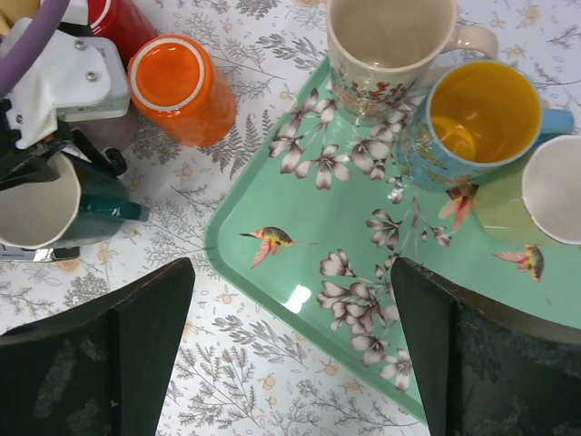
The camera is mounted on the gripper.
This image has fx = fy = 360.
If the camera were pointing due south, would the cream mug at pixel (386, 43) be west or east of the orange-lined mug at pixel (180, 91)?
West
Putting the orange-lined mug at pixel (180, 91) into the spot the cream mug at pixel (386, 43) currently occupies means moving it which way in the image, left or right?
Right
